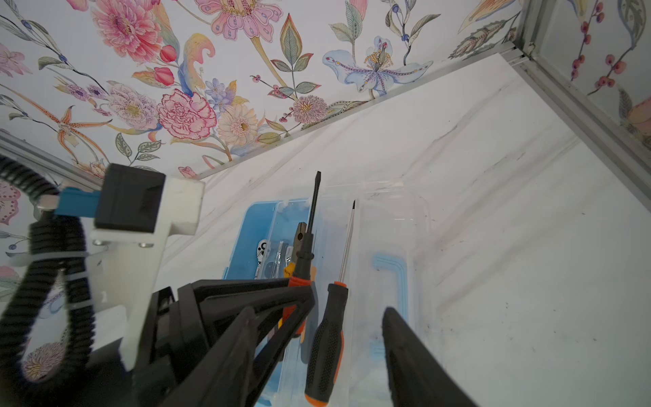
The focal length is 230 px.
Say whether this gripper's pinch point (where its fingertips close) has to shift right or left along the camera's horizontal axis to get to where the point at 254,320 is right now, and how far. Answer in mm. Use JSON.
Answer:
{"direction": "left", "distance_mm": 24}

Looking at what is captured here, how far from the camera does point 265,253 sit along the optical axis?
43.6 cm

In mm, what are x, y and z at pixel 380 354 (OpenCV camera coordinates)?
(85, 202, 302)

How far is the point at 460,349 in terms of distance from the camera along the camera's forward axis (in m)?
0.273

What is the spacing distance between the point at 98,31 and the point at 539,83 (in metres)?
0.809

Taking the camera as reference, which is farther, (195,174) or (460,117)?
(195,174)

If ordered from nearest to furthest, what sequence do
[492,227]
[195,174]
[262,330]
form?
1. [262,330]
2. [492,227]
3. [195,174]

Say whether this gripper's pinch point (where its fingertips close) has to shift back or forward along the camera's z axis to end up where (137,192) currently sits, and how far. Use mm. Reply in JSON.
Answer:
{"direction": "forward", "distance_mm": 24}

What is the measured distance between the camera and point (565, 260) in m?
0.270

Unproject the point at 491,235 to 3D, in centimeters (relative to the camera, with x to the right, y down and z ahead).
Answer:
(24.1, 5.6, 31.3)

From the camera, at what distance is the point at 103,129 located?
598mm

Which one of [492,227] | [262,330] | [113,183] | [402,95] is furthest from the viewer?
[402,95]

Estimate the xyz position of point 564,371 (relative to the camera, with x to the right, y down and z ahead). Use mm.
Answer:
(252, 171, 232)

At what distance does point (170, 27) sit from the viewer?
0.426 meters

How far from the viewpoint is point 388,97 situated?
1.790 ft

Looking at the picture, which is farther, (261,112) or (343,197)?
(261,112)

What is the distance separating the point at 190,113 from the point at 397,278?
0.583 meters

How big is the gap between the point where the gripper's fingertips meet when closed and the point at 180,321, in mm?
75

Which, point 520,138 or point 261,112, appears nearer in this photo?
point 520,138

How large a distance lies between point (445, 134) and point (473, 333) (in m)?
0.298

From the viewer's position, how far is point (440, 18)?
439 mm

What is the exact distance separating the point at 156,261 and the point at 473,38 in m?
0.633

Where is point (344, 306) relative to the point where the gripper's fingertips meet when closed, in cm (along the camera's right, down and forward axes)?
(3.0, 5.9, 14.0)

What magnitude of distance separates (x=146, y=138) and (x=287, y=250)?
20.60 inches

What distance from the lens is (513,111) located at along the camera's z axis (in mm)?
380

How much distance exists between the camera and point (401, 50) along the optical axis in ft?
1.575

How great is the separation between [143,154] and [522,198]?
0.882 meters
